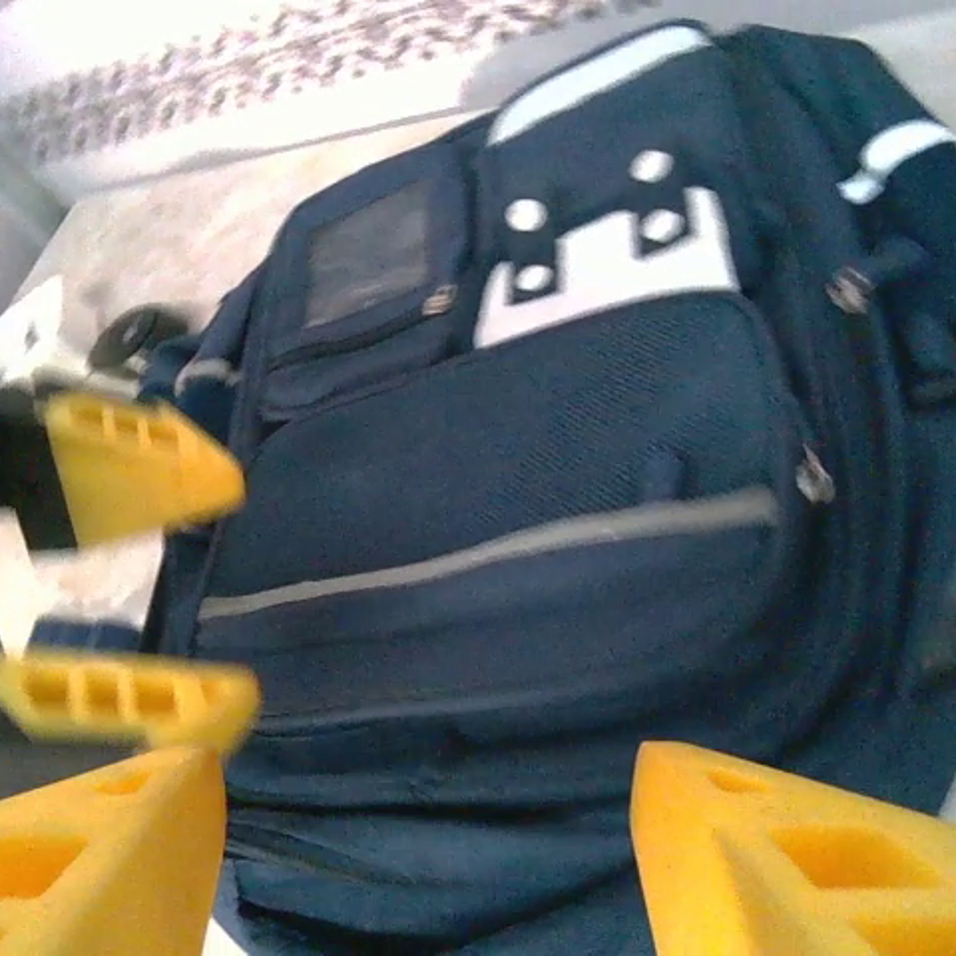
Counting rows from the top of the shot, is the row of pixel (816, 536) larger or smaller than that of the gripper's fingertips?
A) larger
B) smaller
B

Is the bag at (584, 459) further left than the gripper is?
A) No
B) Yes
A

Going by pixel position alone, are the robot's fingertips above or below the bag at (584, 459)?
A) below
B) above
A

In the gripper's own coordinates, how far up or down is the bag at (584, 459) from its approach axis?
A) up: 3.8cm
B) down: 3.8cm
B

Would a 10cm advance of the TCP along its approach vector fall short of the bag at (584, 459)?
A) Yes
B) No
A

